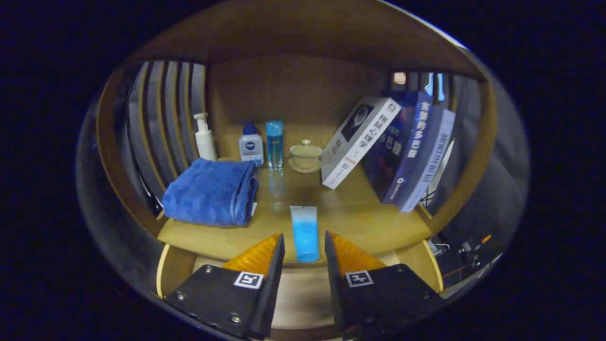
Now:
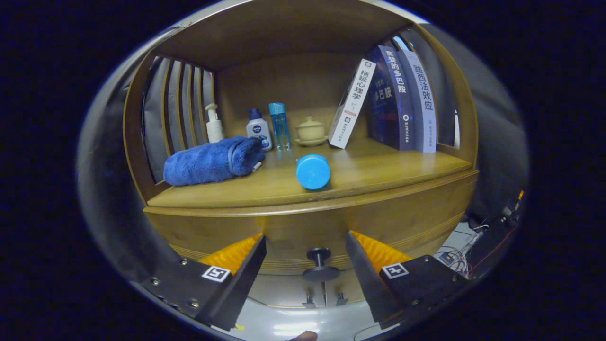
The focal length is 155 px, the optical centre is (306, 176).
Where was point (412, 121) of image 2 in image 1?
[404, 184]
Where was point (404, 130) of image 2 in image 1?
[393, 190]
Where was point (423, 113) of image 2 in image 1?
[418, 183]
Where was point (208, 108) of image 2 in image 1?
[197, 117]
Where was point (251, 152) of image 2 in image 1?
[249, 198]
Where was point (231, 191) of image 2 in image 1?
[239, 248]
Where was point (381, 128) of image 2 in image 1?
[375, 169]
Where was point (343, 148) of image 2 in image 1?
[333, 188]
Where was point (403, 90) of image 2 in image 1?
[413, 154]
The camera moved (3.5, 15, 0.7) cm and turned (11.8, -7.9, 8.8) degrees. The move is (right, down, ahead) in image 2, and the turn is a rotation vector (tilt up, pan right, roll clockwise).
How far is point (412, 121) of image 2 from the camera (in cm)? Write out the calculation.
Match in image 1: (404, 184)
Lens distortion: too large to triangulate
Depth by eye ≈ 22.0 cm
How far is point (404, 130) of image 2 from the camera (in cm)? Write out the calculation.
Match in image 1: (393, 190)
Lens distortion: too large to triangulate
Depth by eye ≈ 23.2 cm
